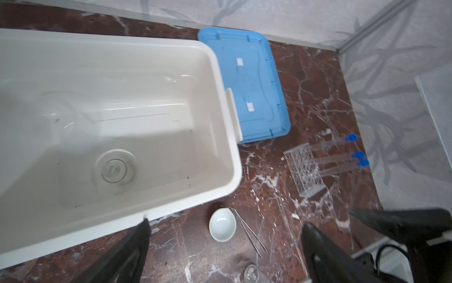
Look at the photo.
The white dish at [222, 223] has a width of 6.6 centimeters.
